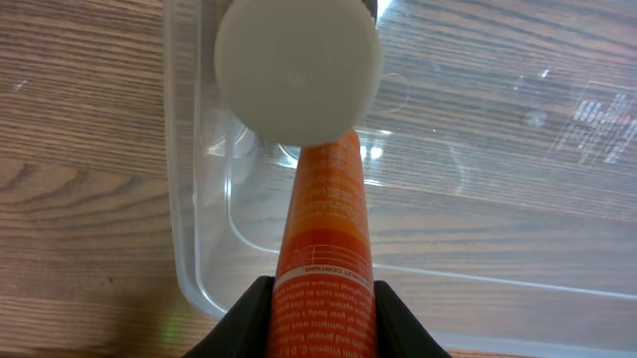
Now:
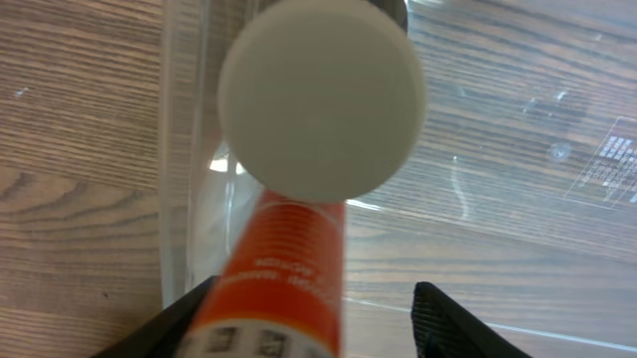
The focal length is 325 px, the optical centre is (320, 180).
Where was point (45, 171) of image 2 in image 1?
[47, 161]
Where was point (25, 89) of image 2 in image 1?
[24, 82]
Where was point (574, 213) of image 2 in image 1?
[549, 179]
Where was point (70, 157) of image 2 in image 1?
[70, 146]
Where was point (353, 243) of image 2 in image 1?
hidden
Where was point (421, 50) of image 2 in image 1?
[396, 28]
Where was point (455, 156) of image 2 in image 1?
[434, 129]
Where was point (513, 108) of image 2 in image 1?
[485, 81]
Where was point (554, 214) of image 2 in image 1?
[530, 180]
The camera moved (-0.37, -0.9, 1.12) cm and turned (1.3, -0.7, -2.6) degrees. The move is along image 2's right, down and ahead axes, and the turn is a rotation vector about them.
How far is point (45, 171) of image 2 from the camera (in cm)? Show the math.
Match in image 1: (47, 161)
Lens distortion: small
With the camera's turn undone = (47, 161) rotated by (-1.3, 0.7, 2.6) degrees = (55, 156)
Parallax in y = 156 - 171 = -15 px
Pixels from centre = 156 - 180 = -24 px
Depth = (focal length × move down - pixels from centre × move ahead) / parallax = (325 × (-0.9) - (-24) × 1.12) / (-15) = (-292.5 - (-26.88)) / (-15) = -265.62 / (-15) = 17.7 cm
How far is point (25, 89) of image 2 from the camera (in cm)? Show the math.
Match in image 1: (24, 82)
Lens distortion: small
With the camera's turn undone = (24, 82) rotated by (-1.3, 0.7, 2.6) degrees = (38, 78)
Parallax in x = 38 - 25 = 13 px
Pixels from centre = 38 - 320 = -282 px
Depth = (focal length × move right - pixels from centre × move ahead) / parallax = (325 × (-0.37) - (-282) × 1.12) / 13 = (-120.25 - (-315.84)) / 13 = 195.59 / 13 = 15.0 cm
